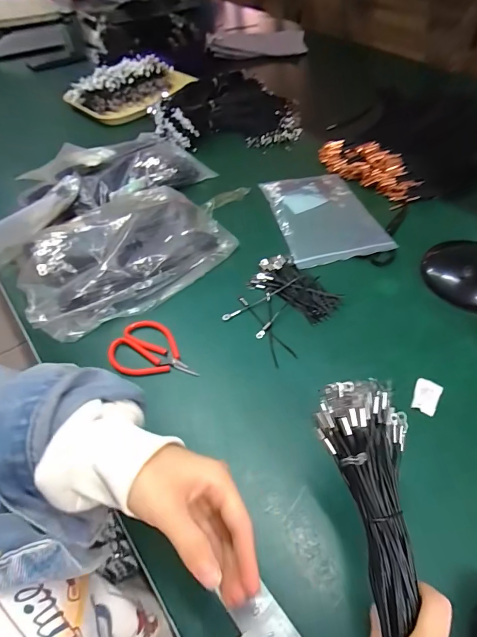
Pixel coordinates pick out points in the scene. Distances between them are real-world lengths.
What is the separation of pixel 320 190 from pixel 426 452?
460mm

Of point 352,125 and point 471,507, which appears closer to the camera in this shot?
point 471,507

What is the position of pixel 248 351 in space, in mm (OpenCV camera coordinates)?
(16, 40, 449)

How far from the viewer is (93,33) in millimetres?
1374

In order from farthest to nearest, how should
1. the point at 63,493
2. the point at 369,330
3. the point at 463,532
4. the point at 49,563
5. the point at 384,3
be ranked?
1. the point at 384,3
2. the point at 369,330
3. the point at 463,532
4. the point at 63,493
5. the point at 49,563

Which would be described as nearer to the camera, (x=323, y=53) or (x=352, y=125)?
(x=352, y=125)

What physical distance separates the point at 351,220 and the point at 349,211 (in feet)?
0.084

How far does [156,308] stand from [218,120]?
518 mm

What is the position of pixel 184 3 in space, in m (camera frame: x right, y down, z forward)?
(-0.206, -1.272, 1.480)

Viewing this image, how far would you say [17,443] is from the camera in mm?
266

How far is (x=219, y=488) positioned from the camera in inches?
9.72

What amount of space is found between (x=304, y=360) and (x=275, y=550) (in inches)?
7.71

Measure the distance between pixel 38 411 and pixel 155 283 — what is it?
0.268 meters

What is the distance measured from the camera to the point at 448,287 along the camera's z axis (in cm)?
48.2

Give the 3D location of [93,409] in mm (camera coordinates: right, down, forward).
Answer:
(-101, 64, 271)

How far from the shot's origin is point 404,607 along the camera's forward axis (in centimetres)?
21.2

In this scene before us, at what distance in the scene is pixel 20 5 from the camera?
1.213 metres

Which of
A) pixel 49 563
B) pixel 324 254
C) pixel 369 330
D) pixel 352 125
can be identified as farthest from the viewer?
pixel 352 125

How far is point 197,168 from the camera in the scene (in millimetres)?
683

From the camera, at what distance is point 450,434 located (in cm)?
37.9

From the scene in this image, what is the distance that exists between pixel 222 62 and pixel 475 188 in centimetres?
90.8

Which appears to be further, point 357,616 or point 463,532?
point 463,532

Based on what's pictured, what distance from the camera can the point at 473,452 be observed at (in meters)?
0.364
